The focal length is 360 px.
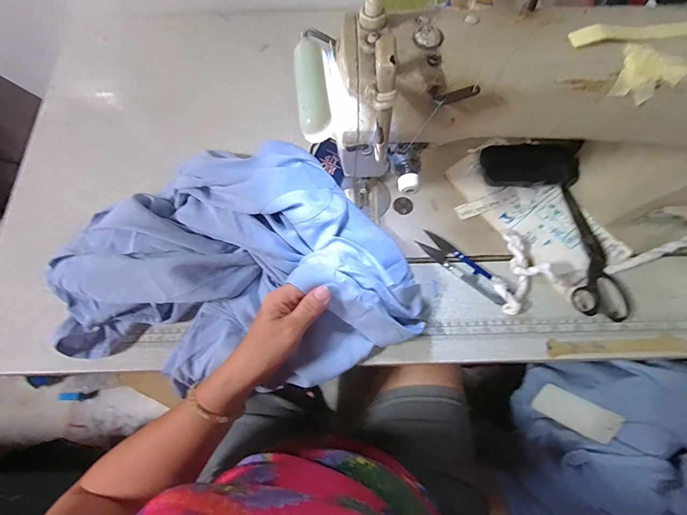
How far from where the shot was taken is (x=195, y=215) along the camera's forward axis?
1.297ft

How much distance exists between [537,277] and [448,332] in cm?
12.4

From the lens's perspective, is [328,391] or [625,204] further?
[328,391]

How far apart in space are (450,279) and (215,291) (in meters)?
0.26

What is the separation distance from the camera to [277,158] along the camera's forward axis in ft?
1.26

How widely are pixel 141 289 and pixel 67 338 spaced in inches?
4.01

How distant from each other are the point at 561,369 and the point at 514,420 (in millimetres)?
114

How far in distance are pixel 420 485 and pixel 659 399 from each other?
0.33 meters

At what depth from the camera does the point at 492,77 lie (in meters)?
0.25

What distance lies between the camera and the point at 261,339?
0.33 m

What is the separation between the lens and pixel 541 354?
0.39 metres

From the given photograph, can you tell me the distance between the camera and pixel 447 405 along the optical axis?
51.2 cm

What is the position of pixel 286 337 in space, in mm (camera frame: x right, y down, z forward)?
(-52, 73, 328)

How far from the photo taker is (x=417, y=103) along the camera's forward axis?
262mm

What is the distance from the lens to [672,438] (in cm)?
43.1

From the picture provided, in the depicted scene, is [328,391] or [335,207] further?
[328,391]

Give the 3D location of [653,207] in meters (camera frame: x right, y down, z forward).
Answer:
(0.335, -0.054, 0.390)

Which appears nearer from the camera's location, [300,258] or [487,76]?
[487,76]

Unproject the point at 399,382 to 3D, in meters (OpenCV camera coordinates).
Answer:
(0.086, 0.193, 0.556)

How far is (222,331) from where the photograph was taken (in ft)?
1.25

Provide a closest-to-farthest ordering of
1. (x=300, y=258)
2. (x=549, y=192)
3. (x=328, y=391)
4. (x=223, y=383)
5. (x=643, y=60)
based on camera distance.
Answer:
(x=643, y=60) → (x=223, y=383) → (x=300, y=258) → (x=549, y=192) → (x=328, y=391)

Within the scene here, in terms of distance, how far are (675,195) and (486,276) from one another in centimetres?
20.2

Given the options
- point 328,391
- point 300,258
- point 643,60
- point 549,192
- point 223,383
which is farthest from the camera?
point 328,391
